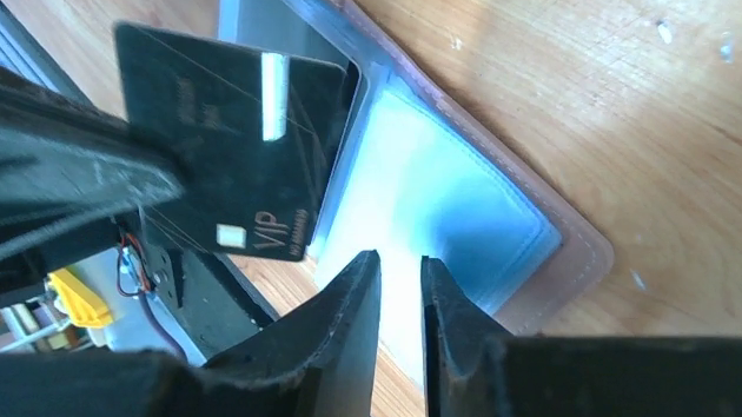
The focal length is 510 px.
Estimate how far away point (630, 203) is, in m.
0.11
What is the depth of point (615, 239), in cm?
11.5
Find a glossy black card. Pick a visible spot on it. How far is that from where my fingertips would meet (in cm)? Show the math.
Where the fingertips would meet: at (398, 264), depth: about 14.9 cm
Glossy black card: at (238, 106), depth: about 13.9 cm
Ahead = object depth - fingertip depth = 13.9 - 14.9 = -1.0 cm
Right of the fingertips: about -4.4 cm
Down from the fingertips: about -4.5 cm
Straight-line distance = sqrt(ahead^2 + right^2 + down^2) = sqrt((-1.0)^2 + (-4.4)^2 + (-4.5)^2) = 6.4 cm
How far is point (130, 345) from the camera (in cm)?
66.1
